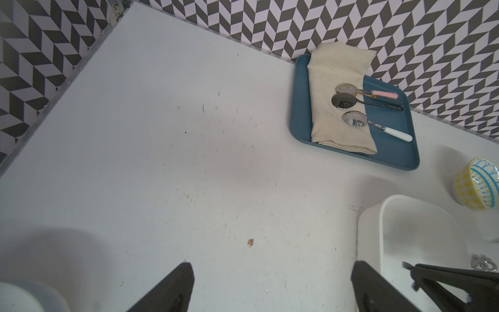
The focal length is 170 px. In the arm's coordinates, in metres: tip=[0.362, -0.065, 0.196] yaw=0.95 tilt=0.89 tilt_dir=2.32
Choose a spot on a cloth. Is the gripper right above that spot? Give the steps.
Cloth: pixel (340, 63)
Going straight down, the gripper lands at: (227, 246)
Offset right in the picture ≈ 0.231 m
Offset up in the picture ≈ 0.362 m
Picture right, in the arm's axes = (cos(yaw), sin(yaw)) = (cos(0.95), sin(0.95)) = (0.582, 0.813)
Picture up, in the arm's axes = (-sin(yaw), cos(yaw)) = (-0.813, 0.582)
Move = offset right × picture right + offset up × picture up = 0.231 × (0.582, 0.813) + 0.362 × (-0.813, 0.582) = (-0.160, 0.398) m
New position = tip + move = (0.362, -0.065) + (-0.160, 0.398) = (0.202, 0.333) m
Distance to move = √((-0.160)² + 0.398²) = 0.429 m
Lined up (within 0.02 m)? 0.429 ≥ 0.02, so no
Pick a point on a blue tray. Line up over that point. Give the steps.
Blue tray: pixel (397, 154)
Going straight down, the gripper lands at: (227, 246)
Offset right in the picture ≈ 0.374 m
Offset up in the picture ≈ 0.179 m
Picture right, in the arm's axes = (cos(yaw), sin(yaw)) = (cos(0.95), sin(0.95)) = (0.582, 0.813)
Picture up, in the arm's axes = (-sin(yaw), cos(yaw)) = (-0.813, 0.582)
Move = offset right × picture right + offset up × picture up = 0.374 × (0.582, 0.813) + 0.179 × (-0.813, 0.582) = (0.072, 0.408) m
New position = tip + move = (0.362, -0.065) + (0.072, 0.408) = (0.434, 0.343) m
Distance to move = √(0.072² + 0.408²) = 0.414 m
Lined up before the move (within 0.02 m)? 0.414 ≥ 0.02, so no
